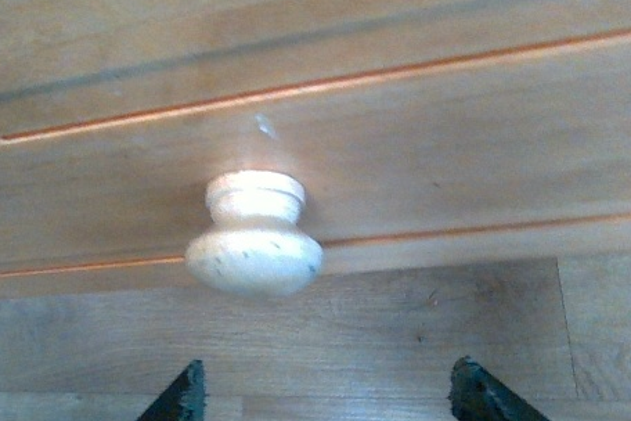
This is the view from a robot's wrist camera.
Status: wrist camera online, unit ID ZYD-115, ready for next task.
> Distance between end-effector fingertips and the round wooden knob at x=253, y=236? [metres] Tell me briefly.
The Euclidean distance from the gripper fingertips to the round wooden knob at x=253, y=236 is 0.028m.
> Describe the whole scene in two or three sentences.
A pale, rounded knob sticks out from a light brown wooden front that has thin orange-brown lines running across it. Below it is a wood-look surface with visible seams. Two dark gripper tips poke in at the bottom edge of the photo, one on each side.
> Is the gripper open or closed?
Open
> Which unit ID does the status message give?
The status message gives the unit ID as ZYD-115.
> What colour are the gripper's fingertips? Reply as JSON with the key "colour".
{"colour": "black"}
